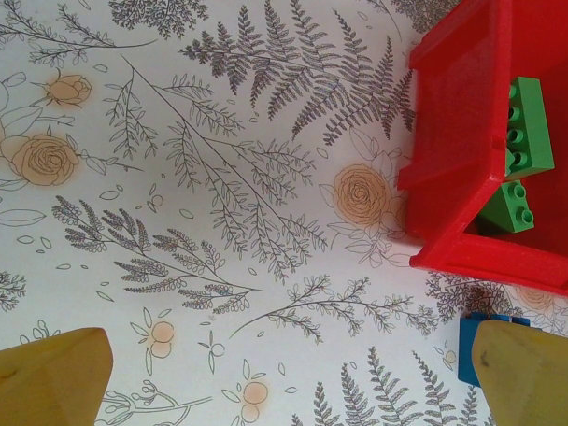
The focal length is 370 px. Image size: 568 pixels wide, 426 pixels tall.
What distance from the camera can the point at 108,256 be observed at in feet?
0.598

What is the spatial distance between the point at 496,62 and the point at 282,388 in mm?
198

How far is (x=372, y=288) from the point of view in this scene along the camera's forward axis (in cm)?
22.1

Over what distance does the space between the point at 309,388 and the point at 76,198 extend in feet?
0.521

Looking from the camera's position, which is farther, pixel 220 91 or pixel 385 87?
pixel 385 87

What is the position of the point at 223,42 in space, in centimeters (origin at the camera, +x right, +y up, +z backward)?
(-3.7, 10.4, -22.0)

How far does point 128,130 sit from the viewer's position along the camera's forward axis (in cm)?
19.5

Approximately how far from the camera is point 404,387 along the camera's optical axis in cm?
21.6

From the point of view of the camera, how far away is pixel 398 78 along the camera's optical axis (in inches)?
10.01

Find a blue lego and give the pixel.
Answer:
[466,353]

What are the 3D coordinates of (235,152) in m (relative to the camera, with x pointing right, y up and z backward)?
(-0.028, 0.035, -0.211)

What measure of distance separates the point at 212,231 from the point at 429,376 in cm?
15.8

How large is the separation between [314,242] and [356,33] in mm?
150

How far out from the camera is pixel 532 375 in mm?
72

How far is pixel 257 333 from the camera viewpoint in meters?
0.197

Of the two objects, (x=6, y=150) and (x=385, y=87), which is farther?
(x=385, y=87)

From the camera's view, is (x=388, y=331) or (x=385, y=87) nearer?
(x=388, y=331)

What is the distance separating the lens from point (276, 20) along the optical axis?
233 mm
